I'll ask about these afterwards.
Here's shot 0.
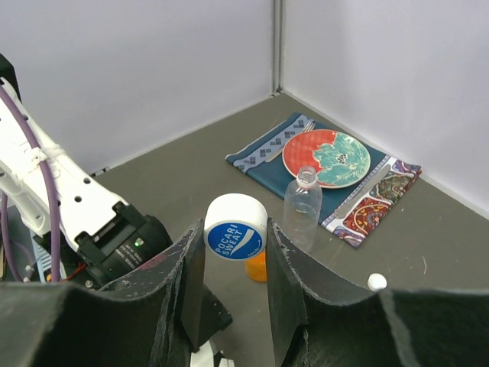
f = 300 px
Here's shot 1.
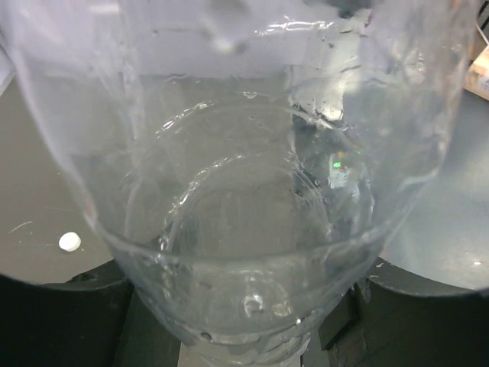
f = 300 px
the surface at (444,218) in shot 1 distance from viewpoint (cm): 56.6
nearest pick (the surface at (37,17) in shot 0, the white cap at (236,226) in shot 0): white cap at (236,226) in shot 0
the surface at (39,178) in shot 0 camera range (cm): 30.2
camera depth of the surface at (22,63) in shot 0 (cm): 63.4
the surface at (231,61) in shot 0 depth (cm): 92.4
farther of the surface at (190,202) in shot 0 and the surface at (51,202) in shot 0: surface at (190,202) in shot 0
